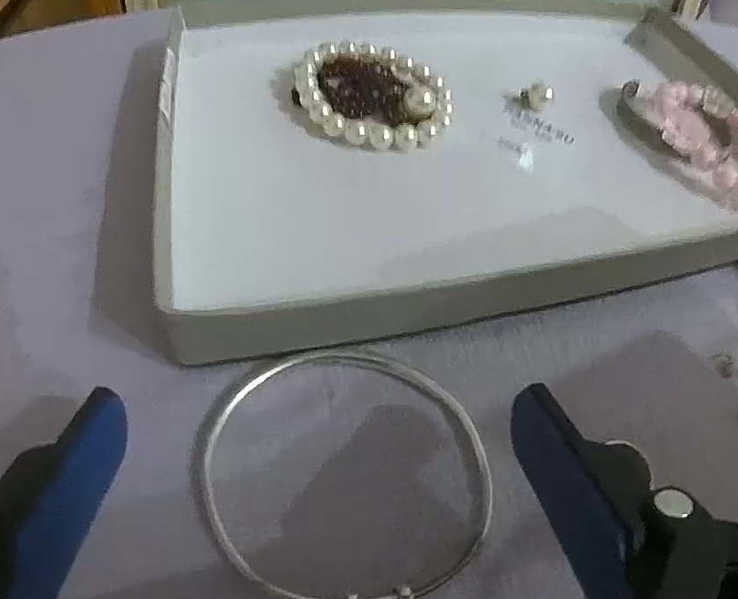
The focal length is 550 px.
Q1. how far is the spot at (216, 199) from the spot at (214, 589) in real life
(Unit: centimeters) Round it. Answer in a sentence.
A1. Between the spot at (214, 589) and the spot at (216, 199), the distance is 13 cm.

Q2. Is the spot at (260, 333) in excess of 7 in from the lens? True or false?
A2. False

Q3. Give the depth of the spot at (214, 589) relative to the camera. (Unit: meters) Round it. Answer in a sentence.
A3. The spot at (214, 589) lies at roughly 0.11 m from the camera.

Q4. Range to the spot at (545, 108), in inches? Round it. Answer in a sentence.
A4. From the viewpoint of this photo, the spot at (545, 108) is 9 in away.

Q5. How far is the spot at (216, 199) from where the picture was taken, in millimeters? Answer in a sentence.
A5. Looking through the camera, the spot at (216, 199) is about 183 mm away.

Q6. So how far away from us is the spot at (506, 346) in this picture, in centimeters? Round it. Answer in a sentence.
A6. From the lens, the spot at (506, 346) is about 16 cm away.

